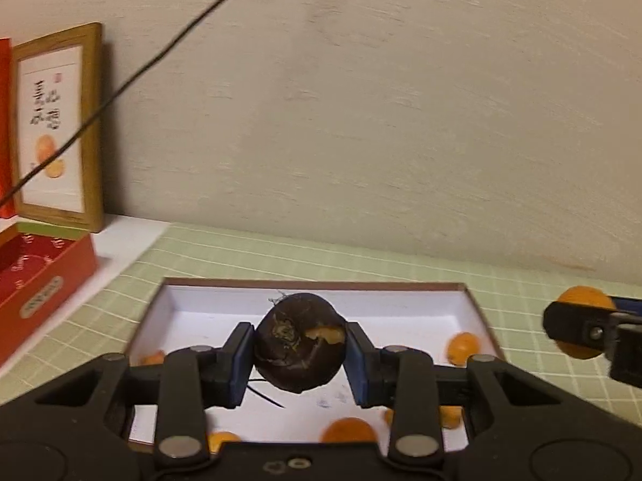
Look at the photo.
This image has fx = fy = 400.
The dark round fruit has a width of 0.033m.
The 3D distance between the red box at pixel (11,275) and the dark round fruit at pixel (299,343) comes to 0.544m.
When the dark round fruit and the red box at pixel (11,275) are compared by distance to the camera, the closer is the dark round fruit.
